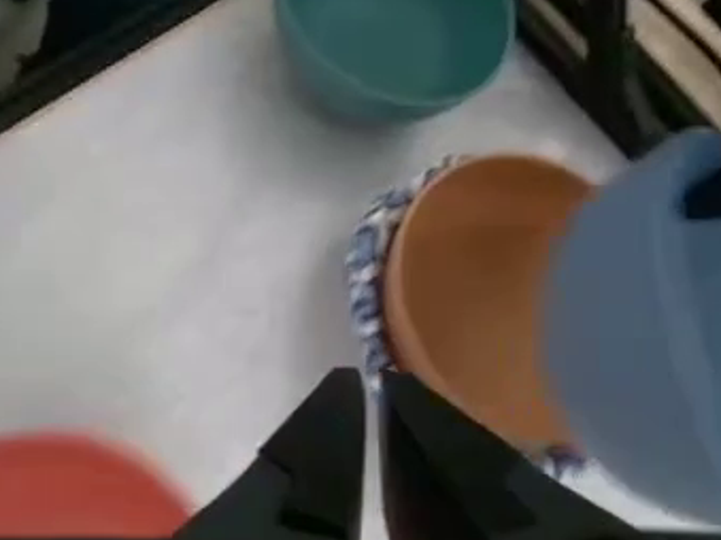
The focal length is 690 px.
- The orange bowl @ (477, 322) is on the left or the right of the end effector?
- right
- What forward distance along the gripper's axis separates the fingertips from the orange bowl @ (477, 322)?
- around 27.3 centimetres
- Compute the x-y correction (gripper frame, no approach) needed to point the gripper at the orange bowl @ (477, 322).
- right by 9.1 centimetres, then down by 10.7 centimetres
